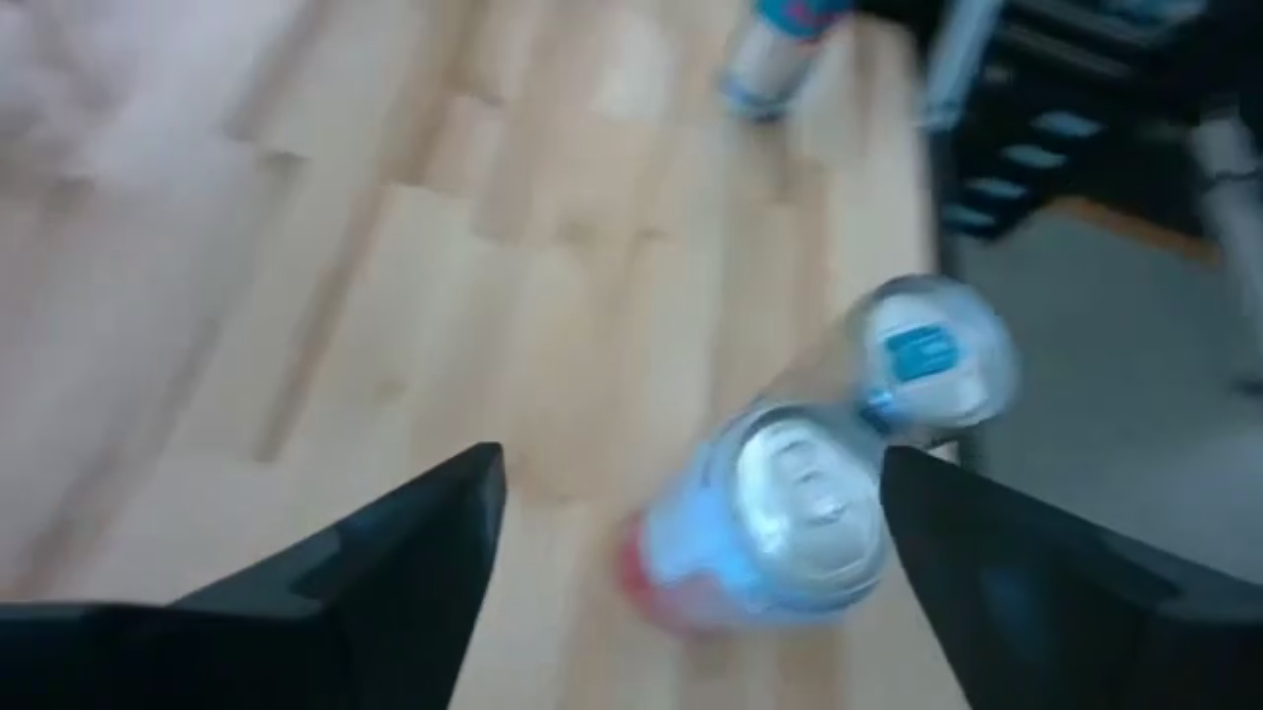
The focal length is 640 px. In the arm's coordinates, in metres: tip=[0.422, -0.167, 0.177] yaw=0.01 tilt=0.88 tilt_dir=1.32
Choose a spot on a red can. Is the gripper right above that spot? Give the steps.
Red can: at (760, 517)
Going straight down, the gripper lands at: (535, 607)
Gap right in the picture ≈ 0.042 m
Gap up in the picture ≈ 0.011 m
Picture right, in the arm's axes = (cos(yaw), sin(yaw)) = (cos(0.01), sin(0.01)) = (1.000, 0.010)
Picture up, in the arm's axes = (-sin(yaw), cos(yaw)) = (-0.010, 1.000)
Move = gap right × picture right + gap up × picture up = 0.042 × (1.000, 0.010) + 0.011 × (-0.010, 1.000) = (0.042, 0.011) m
Goal = tip + move = (0.422, -0.167) + (0.042, 0.011) = (0.464, -0.156) m
Length of the move = √(0.042² + 0.011²) = 0.043 m
Lined up (within 0.02 m)? 0.043 ≥ 0.02, so no
